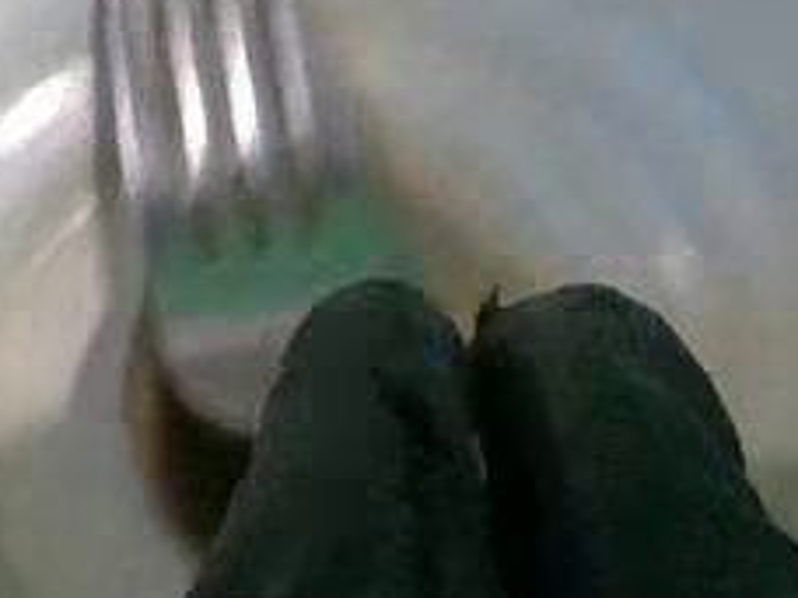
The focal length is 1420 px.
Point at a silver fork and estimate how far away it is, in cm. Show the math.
Pixel: (253, 211)
Opposite edges: (105, 218), (352, 120)
Span in pixels = sqrt((352 - 105)^2 + (218 - 120)^2) = 266 px
Physical span: about 2.8 cm
Distance = focal length * physical span / span in pixels = 1420 * 2.8 / 266 = 14.9 cm
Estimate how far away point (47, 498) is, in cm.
13.7
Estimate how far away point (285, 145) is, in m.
0.146
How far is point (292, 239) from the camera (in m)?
0.142
